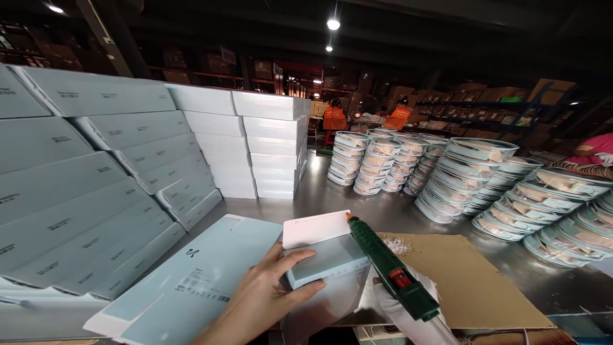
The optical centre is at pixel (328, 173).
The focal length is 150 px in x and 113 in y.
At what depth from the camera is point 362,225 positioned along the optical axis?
254 mm

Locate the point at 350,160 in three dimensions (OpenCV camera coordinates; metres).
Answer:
(0.095, -0.078, 0.672)

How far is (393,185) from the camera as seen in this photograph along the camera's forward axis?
0.747 meters

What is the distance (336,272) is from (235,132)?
0.461 meters

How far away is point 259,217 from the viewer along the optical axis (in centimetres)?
66.7

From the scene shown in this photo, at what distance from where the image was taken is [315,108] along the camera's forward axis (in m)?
3.750

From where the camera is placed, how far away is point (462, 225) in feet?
2.146

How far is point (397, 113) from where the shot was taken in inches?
127.35

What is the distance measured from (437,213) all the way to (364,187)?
1.003ft

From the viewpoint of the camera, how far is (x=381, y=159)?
0.598m

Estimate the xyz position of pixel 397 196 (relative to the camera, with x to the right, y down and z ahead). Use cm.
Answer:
(34.5, 15.0, 76.5)

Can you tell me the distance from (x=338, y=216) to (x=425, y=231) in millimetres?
505

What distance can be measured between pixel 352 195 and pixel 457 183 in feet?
1.408

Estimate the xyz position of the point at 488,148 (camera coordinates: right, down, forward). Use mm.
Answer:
(429, -90, 410)

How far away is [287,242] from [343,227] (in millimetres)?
112

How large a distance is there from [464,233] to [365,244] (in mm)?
675

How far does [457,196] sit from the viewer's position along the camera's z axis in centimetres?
51.2

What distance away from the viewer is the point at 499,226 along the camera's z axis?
1.740ft
